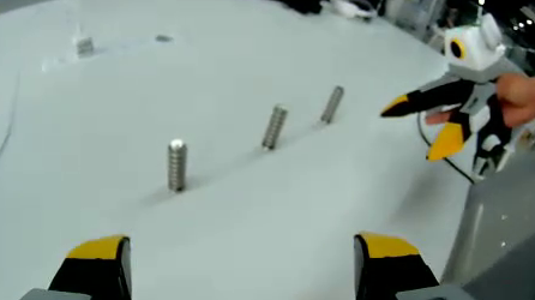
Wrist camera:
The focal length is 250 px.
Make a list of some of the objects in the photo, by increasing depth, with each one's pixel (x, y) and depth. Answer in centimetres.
1. silver metal spring: [176, 149]; 19.3 cm
2. silver metal spring: [278, 114]; 26.3 cm
3. silver metal spring: [329, 113]; 35.1 cm

